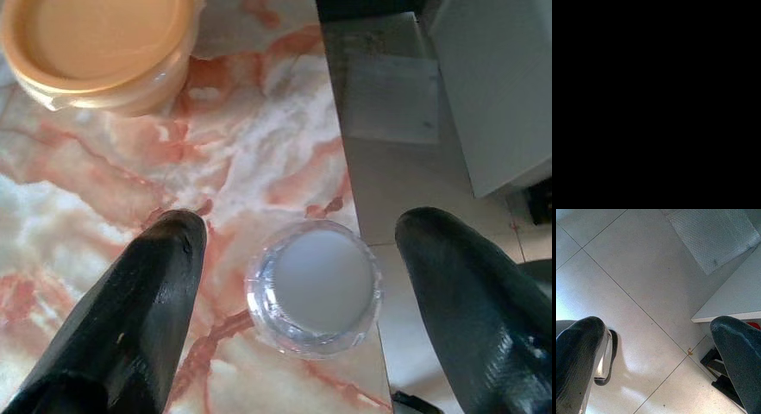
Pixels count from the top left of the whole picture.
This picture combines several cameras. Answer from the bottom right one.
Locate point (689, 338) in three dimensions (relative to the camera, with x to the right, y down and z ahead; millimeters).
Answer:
(115, 103, 671)

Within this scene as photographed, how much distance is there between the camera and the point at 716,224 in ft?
2.32

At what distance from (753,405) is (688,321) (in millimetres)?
604

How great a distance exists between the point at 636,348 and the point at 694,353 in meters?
0.23

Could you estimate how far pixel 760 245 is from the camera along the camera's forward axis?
719 mm

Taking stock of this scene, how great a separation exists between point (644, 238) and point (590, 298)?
0.30 meters

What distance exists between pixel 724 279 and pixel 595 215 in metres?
0.55

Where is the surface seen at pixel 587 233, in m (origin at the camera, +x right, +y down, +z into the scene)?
(-0.263, -0.289, 0.617)

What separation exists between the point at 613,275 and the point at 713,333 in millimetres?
582

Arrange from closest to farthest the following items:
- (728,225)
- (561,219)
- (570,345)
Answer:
(570,345) → (561,219) → (728,225)

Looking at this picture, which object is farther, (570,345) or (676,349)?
(676,349)

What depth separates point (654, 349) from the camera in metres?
0.65

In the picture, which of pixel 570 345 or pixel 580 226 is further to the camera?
pixel 580 226

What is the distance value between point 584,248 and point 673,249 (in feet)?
1.10

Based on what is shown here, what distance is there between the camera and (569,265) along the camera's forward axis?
60.1 centimetres

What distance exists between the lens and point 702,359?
0.67 metres

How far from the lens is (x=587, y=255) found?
614mm

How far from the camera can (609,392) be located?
60.6 cm

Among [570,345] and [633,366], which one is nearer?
[570,345]

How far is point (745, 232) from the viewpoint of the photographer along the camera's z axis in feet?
2.39

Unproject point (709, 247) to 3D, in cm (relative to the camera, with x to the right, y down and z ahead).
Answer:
(20.2, -25.4, 69.8)

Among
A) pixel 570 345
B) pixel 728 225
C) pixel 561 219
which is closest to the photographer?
pixel 570 345

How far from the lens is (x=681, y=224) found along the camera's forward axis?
683 mm
